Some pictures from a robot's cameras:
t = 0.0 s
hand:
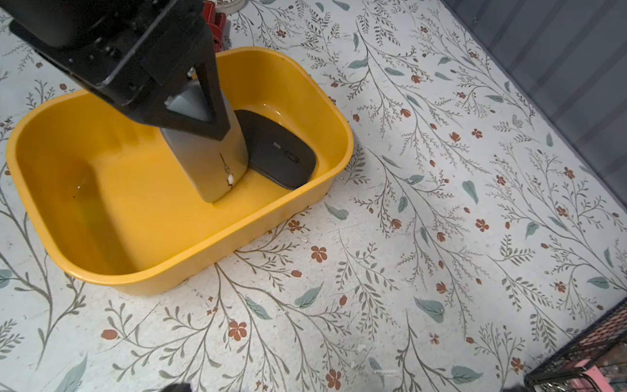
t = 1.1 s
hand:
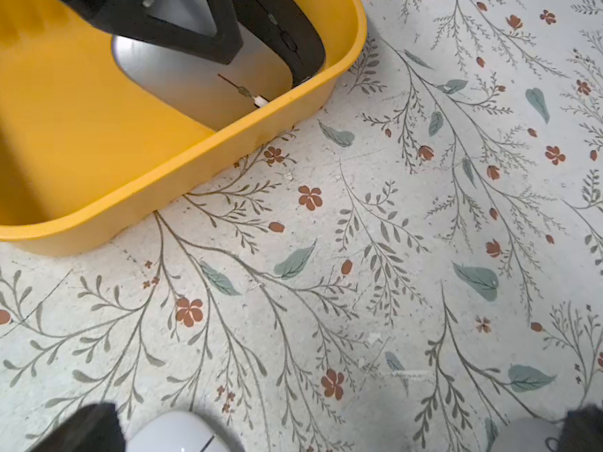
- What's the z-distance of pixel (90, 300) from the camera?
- Roughly 26.7 centimetres from the viewpoint.
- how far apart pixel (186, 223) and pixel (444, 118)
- About 19.8 centimetres.
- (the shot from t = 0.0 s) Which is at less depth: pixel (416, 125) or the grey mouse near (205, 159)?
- The grey mouse near (205, 159) is nearer.
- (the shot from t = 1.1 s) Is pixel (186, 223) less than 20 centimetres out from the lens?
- no
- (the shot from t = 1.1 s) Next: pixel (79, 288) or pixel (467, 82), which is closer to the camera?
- Pixel (79, 288), by the look of it.
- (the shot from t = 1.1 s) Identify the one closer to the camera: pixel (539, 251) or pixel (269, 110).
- Pixel (269, 110) is nearer the lens.
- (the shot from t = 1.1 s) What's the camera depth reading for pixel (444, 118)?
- The camera is 34.2 centimetres from pixel (444, 118).
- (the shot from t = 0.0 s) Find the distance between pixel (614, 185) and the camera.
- I'd estimate 44.8 centimetres.
